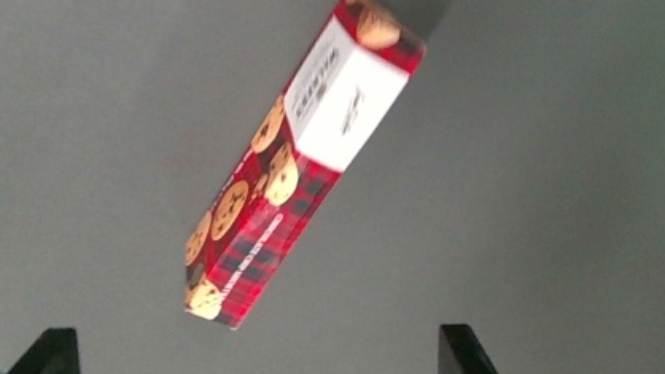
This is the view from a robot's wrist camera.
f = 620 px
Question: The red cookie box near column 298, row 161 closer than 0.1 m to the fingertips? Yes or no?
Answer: no

